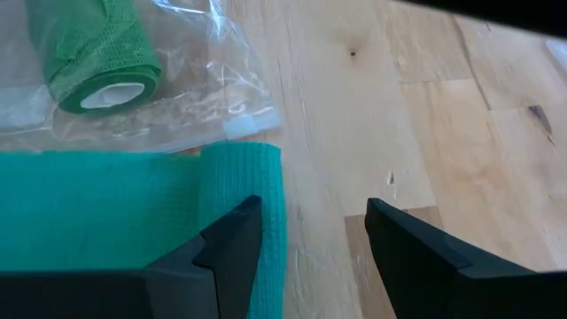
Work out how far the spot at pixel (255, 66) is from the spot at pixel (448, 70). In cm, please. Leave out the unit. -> 9.1
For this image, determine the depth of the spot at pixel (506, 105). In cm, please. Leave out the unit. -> 13.1
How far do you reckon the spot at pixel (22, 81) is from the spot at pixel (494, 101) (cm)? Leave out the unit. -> 20.9
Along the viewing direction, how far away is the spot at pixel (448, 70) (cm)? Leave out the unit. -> 13.5
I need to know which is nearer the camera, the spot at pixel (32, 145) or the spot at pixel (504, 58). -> spot at pixel (32, 145)
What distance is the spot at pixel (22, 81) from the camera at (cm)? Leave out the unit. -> 12.2
